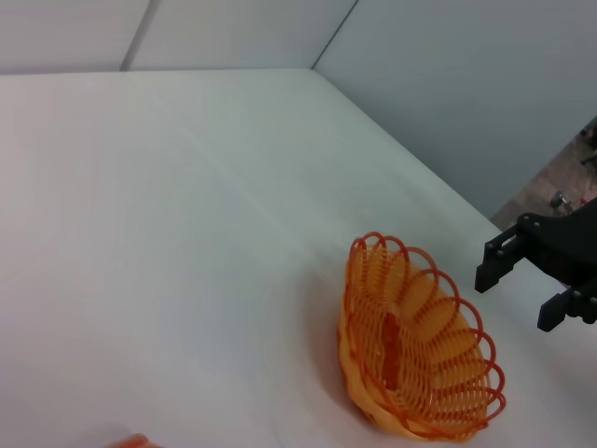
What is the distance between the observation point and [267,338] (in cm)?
35.9

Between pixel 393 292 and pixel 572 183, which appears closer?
pixel 393 292

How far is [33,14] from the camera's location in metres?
0.396

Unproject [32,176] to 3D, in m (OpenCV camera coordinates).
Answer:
(-0.157, -0.030, 0.346)

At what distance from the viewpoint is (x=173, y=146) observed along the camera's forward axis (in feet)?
1.515

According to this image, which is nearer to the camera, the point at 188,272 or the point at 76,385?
the point at 76,385

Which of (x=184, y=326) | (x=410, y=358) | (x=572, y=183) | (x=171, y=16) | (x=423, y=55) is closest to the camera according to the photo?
(x=184, y=326)

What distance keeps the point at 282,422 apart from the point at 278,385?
2.4 centimetres

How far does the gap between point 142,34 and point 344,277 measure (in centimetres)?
27.2

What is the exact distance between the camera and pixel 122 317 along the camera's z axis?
30.8 cm

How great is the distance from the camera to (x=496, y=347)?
52.5 cm

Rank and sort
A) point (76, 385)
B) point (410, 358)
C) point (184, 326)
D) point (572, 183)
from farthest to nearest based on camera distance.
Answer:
1. point (572, 183)
2. point (410, 358)
3. point (184, 326)
4. point (76, 385)

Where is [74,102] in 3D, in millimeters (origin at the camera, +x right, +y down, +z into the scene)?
(-163, -93, 429)

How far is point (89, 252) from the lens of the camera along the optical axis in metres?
0.328

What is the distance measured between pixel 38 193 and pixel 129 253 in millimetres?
63

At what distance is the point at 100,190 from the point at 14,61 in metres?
0.125

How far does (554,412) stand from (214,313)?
1.086 feet

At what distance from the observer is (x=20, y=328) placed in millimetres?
270

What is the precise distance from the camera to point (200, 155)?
0.476m

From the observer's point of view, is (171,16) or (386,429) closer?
(386,429)

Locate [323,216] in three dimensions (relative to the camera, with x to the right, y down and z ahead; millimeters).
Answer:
(28, -10, 519)

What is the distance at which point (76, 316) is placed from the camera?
292mm

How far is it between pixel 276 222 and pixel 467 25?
1.429 ft
